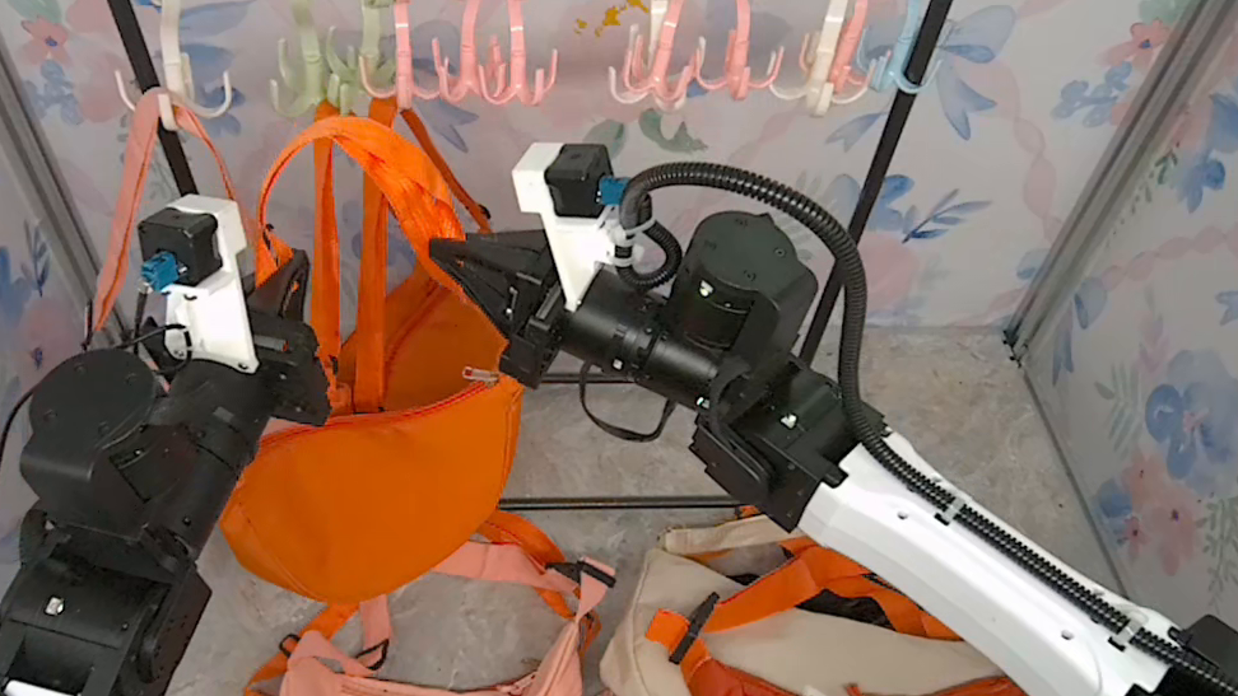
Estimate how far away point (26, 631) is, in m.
0.447
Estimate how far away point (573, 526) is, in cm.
105.2
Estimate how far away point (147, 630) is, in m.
0.452
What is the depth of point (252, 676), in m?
0.930
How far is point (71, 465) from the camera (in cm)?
41.1
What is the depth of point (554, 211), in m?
0.523
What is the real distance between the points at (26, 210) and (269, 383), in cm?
71.5
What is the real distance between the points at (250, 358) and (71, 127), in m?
0.677
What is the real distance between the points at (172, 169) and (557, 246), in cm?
43.1
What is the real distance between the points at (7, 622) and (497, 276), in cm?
34.3
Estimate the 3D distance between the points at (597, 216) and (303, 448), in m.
0.368
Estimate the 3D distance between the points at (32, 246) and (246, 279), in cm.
66.6
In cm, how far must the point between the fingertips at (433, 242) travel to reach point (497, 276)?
4.7
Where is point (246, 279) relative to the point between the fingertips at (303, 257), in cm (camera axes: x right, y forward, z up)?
-2.6, -3.6, -2.0
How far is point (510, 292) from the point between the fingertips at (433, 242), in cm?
6.8
